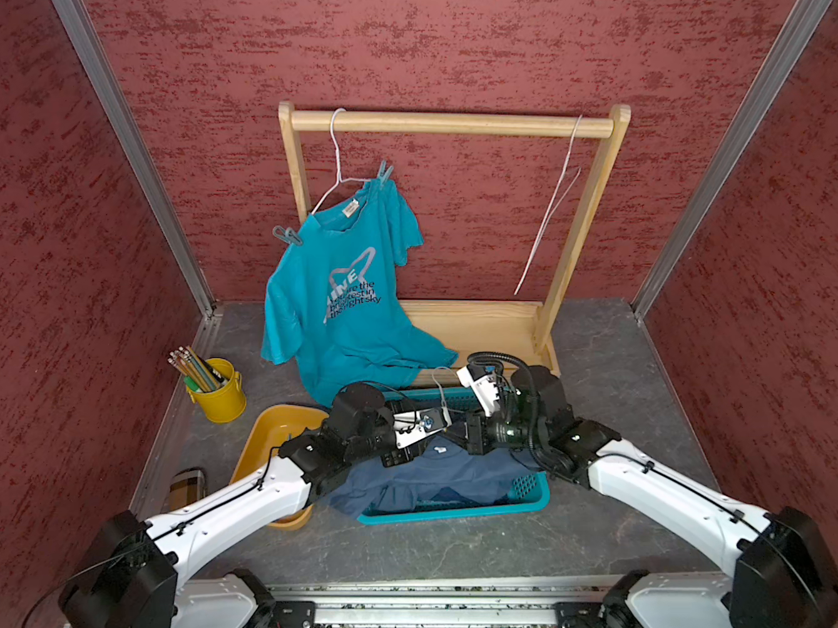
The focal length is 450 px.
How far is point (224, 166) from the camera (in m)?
0.959
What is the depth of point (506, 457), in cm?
81.2
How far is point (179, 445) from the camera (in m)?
0.986
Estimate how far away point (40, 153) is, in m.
0.700
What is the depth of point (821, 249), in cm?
73.3
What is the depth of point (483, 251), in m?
1.123
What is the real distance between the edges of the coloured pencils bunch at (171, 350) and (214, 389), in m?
0.116
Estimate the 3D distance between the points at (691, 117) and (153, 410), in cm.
128.1
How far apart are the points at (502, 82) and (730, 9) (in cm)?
37.5
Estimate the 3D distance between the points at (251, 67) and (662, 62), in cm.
73.1
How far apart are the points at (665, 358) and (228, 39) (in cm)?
118.8
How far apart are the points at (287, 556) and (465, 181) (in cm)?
83.0
